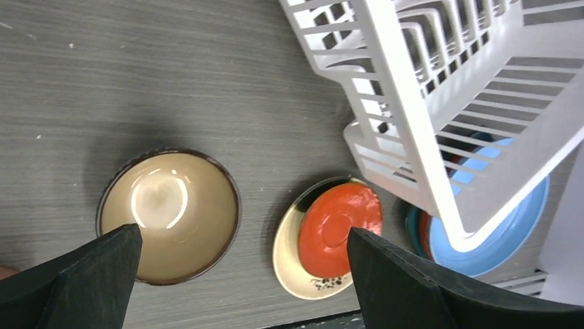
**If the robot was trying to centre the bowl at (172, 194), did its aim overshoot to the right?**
Yes

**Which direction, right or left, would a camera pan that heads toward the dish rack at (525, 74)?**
Right

